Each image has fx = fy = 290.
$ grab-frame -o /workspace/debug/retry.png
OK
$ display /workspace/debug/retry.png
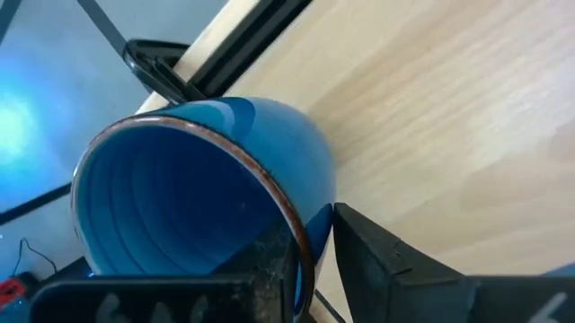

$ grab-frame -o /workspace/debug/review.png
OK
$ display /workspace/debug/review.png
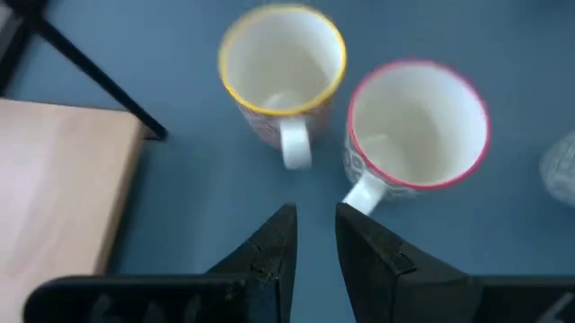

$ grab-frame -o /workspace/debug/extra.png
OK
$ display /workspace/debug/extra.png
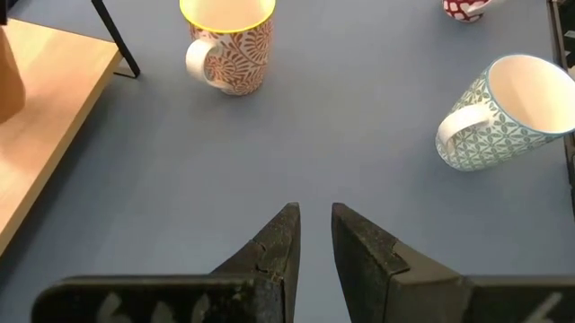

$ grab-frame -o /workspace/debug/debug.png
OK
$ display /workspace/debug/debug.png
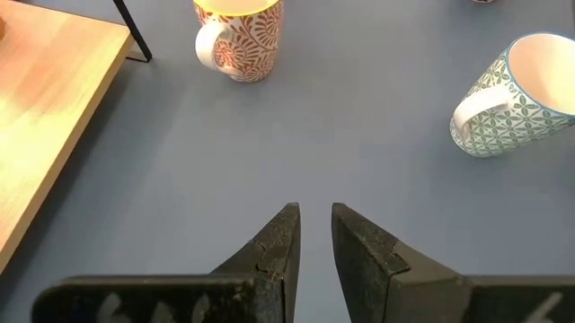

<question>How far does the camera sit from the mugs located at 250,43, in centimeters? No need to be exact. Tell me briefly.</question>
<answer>Estimated at 28 cm.</answer>
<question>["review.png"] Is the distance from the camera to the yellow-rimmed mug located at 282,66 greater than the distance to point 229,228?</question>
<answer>No</answer>
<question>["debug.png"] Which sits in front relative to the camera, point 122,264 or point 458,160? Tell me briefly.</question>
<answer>Point 122,264 is nearer.</answer>
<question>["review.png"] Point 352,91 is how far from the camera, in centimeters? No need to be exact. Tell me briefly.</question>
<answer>Depth: 30 cm.</answer>
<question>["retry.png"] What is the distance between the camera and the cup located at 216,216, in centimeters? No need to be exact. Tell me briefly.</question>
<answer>Its depth is about 15 cm.</answer>
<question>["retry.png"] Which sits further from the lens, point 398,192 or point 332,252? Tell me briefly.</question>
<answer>Point 332,252 is further.</answer>
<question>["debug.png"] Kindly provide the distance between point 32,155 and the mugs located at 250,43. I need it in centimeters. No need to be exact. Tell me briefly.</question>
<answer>Around 22 cm, point to point.</answer>
